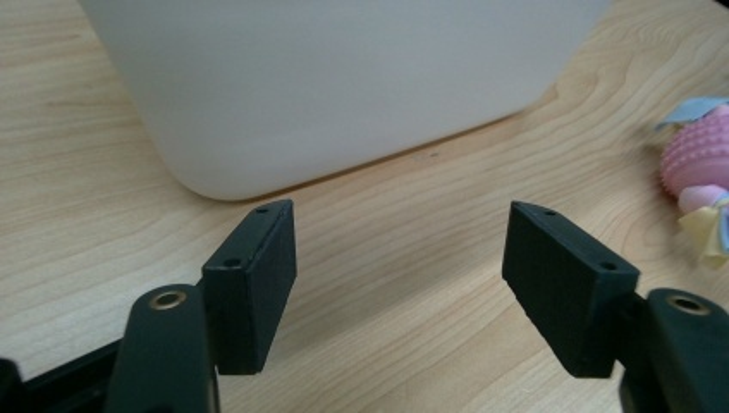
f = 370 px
Of the spot at pixel (57, 253) and the spot at pixel (7, 133), which lies nearer to the camera?
Answer: the spot at pixel (57, 253)
What's the camera's distance to the toy at (698, 162)?
Answer: 8.4 inches
Judging from the image, how far is the spot at pixel (375, 26) from the spot at pixel (478, 50)?
Answer: 2.6 inches
